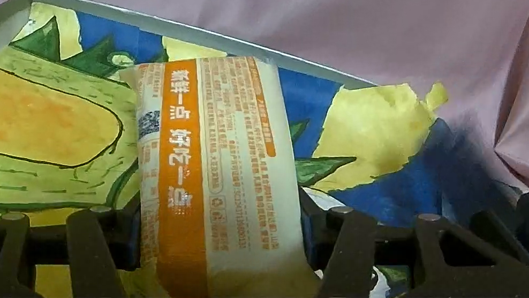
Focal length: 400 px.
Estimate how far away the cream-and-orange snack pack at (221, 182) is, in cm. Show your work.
True size ≈ 4.8 cm
Edges: (140, 191), (295, 174)
Size in pixels = √((295 - 140)² + (191 - 174)²) = 156 px
Distance from the camera = focal length × true size / size in pixels = 400 × 4.8 / 156 = 12.3 cm
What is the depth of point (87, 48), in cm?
30.4
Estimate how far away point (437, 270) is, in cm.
6.5
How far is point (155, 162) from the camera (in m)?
0.125
